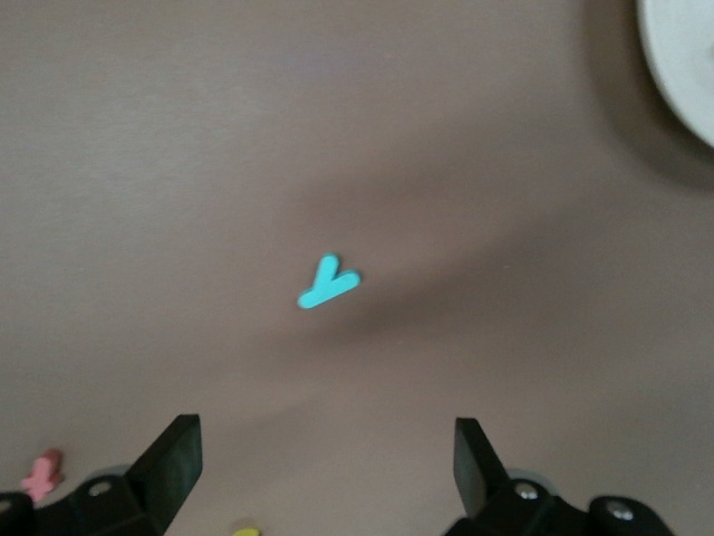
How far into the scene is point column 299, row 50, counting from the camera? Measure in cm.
Point column 299, row 50 sits about 21.2 cm away.

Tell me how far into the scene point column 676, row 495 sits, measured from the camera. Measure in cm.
Looks like 29.8 cm.

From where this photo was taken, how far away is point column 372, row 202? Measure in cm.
23.3 cm from the camera.

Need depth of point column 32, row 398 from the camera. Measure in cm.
Point column 32, row 398 sits about 25.2 cm away.

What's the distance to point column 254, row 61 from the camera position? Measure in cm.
Somewhere near 21.2 cm.

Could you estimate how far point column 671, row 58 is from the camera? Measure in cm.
20.6 cm.

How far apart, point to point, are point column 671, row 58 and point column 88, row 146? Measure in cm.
It comes to 29.0 cm.

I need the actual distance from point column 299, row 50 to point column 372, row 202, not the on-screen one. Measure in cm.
Approximately 8.3 cm.

